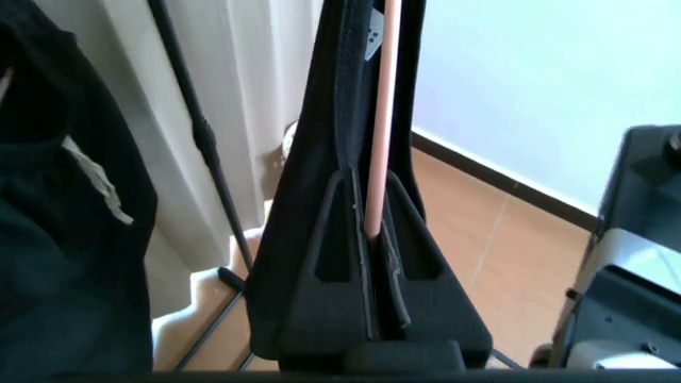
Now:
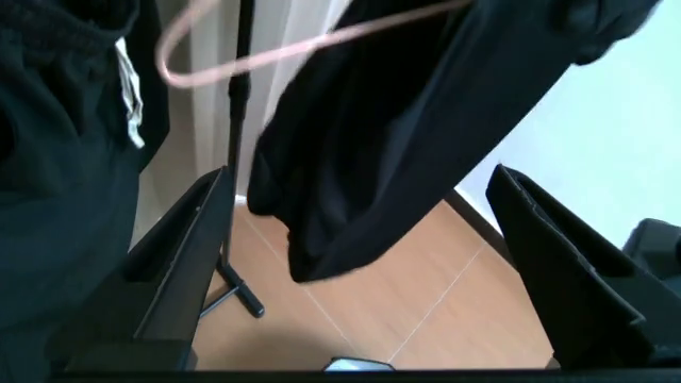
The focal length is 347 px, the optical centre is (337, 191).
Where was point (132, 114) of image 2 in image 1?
[110, 199]
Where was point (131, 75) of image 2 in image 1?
[92, 166]
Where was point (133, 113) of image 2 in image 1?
[111, 197]
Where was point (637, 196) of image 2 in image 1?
[644, 101]
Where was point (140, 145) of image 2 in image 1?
[130, 221]
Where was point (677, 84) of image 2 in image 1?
out of view
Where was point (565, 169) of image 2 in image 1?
[561, 99]
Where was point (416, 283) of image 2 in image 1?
[451, 256]
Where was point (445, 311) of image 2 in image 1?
[488, 274]
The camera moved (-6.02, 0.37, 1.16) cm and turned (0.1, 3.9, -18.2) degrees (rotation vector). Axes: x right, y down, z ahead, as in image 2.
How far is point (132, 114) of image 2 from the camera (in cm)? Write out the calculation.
Same point in image 1: (110, 199)
Lens distortion: small
With the camera's turn undone = (110, 199) rotated by (-0.1, -3.9, 18.2) degrees = (84, 121)
Disparity in x = 84 − 132 = -48 px
Pixels from centre = 84 − 337 = -253 px
Depth = (focal length × move right − pixels from centre × move ahead) ÷ disparity = (347 × (-6.02) − (-253) × 1.16) ÷ (-48) = (-2088.94 − (-293.48)) ÷ (-48) = -1795.46 ÷ (-48) = 37.4 cm
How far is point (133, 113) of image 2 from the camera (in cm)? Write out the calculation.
Same point in image 1: (111, 197)
Lens distortion: small
With the camera's turn undone = (111, 197) rotated by (-0.1, -3.9, 18.2) degrees = (86, 120)
Disparity in x = 86 − 133 = -47 px
Pixels from centre = 86 − 337 = -251 px
Depth = (focal length × move right − pixels from centre × move ahead) ÷ disparity = (347 × (-6.02) − (-251) × 1.16) ÷ (-47) = (-2088.94 − (-291.16)) ÷ (-47) = -1797.78 ÷ (-47) = 38.3 cm
